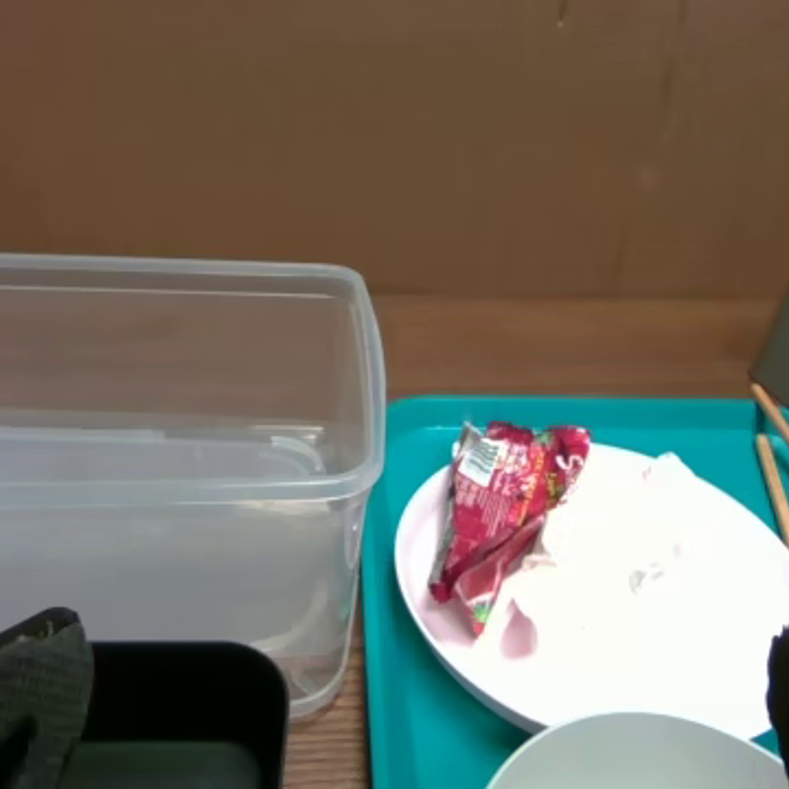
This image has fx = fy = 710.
**Question:** In the camera view, is neither 'the gripper is right of the red snack wrapper' nor 'the red snack wrapper is left of the gripper' false?
**Answer:** no

**Question:** Would a gripper nudging the white bowl at (619, 748) straight to the image's closest side edge push it right or left?
**Answer:** right

**Question:** To remove the red snack wrapper from the shot by discarding one half, right or left, which half goes?
**Answer:** right

**Question:** If a hook dragged the plate at (741, 590) horizontally until it reached the nearer side edge of the picture, would it move right or left?
**Answer:** right

